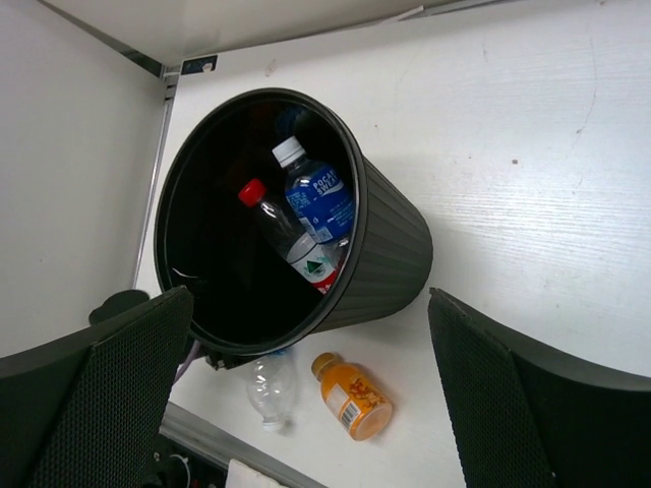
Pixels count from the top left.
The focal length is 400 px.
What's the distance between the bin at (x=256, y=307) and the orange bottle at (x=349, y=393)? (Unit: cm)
Roughly 16.0 cm.
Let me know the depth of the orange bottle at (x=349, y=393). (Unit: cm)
Roughly 49.5 cm.
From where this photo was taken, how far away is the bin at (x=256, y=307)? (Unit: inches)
Roughly 18.2 in.
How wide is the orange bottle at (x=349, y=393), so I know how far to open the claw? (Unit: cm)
Roughly 6.1 cm.
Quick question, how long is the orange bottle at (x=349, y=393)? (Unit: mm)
Roughly 125 mm.
